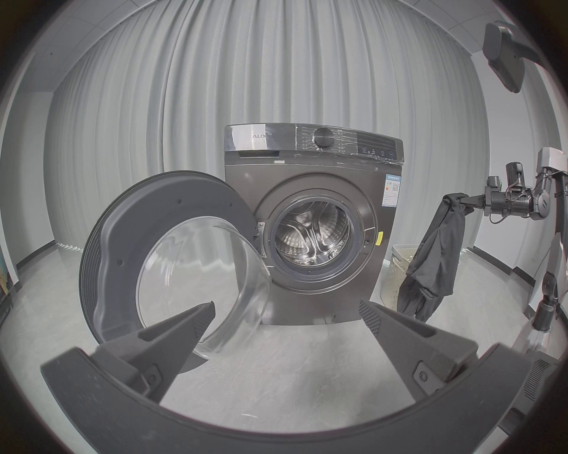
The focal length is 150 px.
Query: Estimate how far from the lens the spot at pixel 360,133 is. In cm, please. Answer in a sentence.
Result: The spot at pixel 360,133 appears at a camera distance of 40.3 centimeters.
Query: Looking at this photo, what's the depth of the open door at 171,260? In cm, please. Answer in a sentence.
Result: The estimated depth of the open door at 171,260 from the camera is 22.5 centimeters.
Query: Guess how far the spot at pixel 385,248 is from the lens. In cm, please. Answer in a sentence.
Result: Measured from the camera, the spot at pixel 385,248 is 53.1 centimeters away.
Query: Estimate how far from the lens the spot at pixel 265,96 is. In cm, please. Answer in a sentence.
Result: The spot at pixel 265,96 appears at a camera distance of 79.0 centimeters.
Query: How far are the spot at pixel 333,149 and the open door at 171,260 from each other? In cm, please. Answer in a sentence.
Result: A straight line from the spot at pixel 333,149 to the open door at 171,260 would be 48.1 centimeters long.
Query: So how far away from us is the spot at pixel 272,328 in this picture? In cm, please. Answer in a sentence.
Result: The camera sees the spot at pixel 272,328 at a depth of 66.4 centimeters.
Query: Depth of the spot at pixel 335,337 from the viewer? In cm, please. Answer in a sentence.
Result: The scene depth at the spot at pixel 335,337 is 60.8 centimeters.
